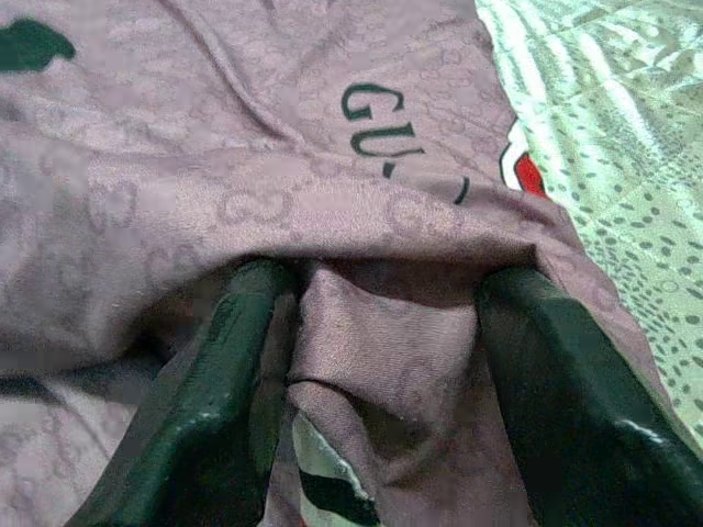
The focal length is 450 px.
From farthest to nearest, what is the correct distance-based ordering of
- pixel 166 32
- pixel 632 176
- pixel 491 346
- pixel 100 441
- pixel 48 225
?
pixel 166 32, pixel 632 176, pixel 100 441, pixel 48 225, pixel 491 346

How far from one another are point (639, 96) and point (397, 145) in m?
0.271

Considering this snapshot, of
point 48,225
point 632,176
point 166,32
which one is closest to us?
point 48,225

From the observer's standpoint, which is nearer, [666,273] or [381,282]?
[381,282]

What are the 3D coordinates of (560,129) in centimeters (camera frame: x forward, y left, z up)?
(35.2, -16.5, 10.5)

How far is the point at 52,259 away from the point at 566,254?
0.673ft

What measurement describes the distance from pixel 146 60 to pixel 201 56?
0.041m

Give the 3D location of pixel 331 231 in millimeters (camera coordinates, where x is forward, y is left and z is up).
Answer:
(90, 4, 6)

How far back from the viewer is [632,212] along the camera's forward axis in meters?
0.290

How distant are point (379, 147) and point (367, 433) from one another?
22.0 cm

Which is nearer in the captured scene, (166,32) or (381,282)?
(381,282)

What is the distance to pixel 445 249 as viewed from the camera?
0.091 metres

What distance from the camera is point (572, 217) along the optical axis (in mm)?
283

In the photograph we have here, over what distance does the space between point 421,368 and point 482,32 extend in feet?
1.251

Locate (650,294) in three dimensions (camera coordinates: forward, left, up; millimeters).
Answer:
(245, -164, -19)

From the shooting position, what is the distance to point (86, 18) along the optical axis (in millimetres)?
385

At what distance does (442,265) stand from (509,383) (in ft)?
0.093

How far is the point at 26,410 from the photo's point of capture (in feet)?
0.475

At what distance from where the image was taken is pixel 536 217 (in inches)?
9.08

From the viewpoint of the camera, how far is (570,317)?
0.069m

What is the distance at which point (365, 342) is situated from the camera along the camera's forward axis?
0.278 feet

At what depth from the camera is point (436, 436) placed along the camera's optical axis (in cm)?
9.1

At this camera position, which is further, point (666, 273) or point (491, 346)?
point (666, 273)
